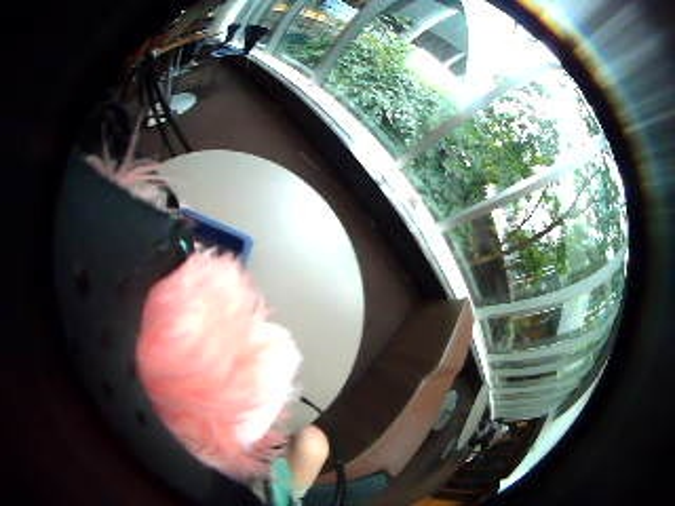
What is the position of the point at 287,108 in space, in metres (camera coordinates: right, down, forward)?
(-0.560, -1.388, 1.257)

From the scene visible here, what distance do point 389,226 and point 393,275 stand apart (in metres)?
0.39

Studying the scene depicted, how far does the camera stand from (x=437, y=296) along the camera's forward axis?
118.2cm

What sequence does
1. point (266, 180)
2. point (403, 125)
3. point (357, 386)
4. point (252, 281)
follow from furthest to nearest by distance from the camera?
point (403, 125), point (357, 386), point (266, 180), point (252, 281)

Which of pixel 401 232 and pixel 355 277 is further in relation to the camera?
pixel 401 232

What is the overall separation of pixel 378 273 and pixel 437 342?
620mm

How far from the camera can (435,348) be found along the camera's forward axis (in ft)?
2.33

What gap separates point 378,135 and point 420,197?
2.178 feet

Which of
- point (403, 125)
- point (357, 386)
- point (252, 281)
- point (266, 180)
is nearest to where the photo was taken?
point (252, 281)

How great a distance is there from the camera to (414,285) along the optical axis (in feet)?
4.29

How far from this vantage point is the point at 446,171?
1.03m

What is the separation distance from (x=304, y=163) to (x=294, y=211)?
0.94 metres

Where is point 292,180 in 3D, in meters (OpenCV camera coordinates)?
(-0.175, -0.221, 0.517)

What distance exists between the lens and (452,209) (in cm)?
114.3

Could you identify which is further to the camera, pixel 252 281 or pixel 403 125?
pixel 403 125

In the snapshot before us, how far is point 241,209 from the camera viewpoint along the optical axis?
39.4 cm

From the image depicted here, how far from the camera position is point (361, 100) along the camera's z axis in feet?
3.69

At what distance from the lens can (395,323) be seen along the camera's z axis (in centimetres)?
107.4

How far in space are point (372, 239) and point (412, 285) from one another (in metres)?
0.55

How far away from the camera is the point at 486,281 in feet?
3.92

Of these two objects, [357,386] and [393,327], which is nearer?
[357,386]

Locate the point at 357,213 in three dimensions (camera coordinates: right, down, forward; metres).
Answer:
(0.121, -0.242, 1.274)

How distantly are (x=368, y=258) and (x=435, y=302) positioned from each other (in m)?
0.66
